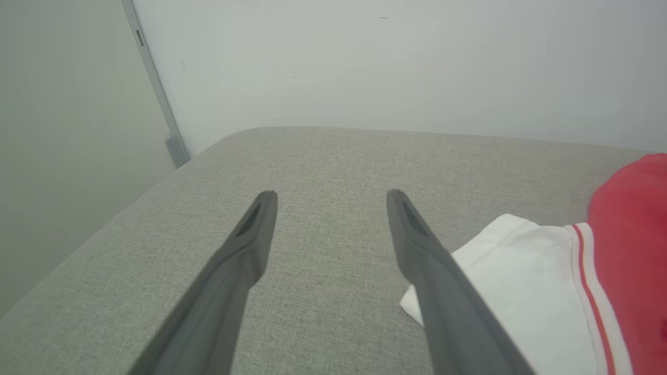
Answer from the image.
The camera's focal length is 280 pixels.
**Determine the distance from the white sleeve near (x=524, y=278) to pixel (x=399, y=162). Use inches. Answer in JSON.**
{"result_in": 7.8}

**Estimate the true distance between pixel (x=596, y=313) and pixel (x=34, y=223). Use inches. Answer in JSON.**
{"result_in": 33.5}

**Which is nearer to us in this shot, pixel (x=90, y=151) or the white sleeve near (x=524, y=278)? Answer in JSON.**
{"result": "white sleeve near (x=524, y=278)"}

